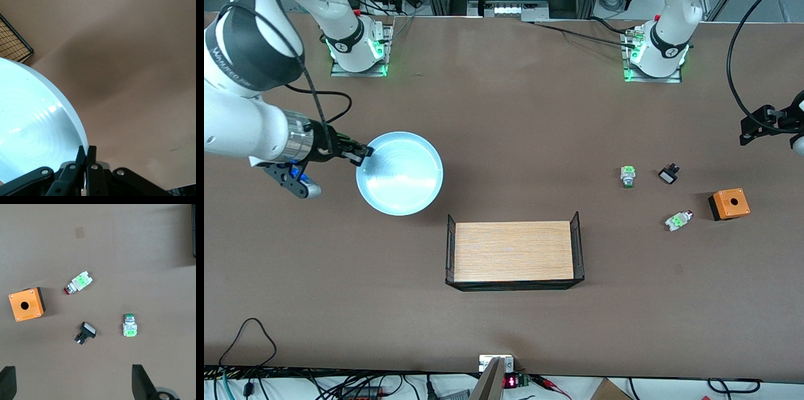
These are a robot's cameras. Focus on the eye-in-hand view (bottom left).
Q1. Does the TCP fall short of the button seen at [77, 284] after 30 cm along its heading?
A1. yes

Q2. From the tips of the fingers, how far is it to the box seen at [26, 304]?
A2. 39.8 cm

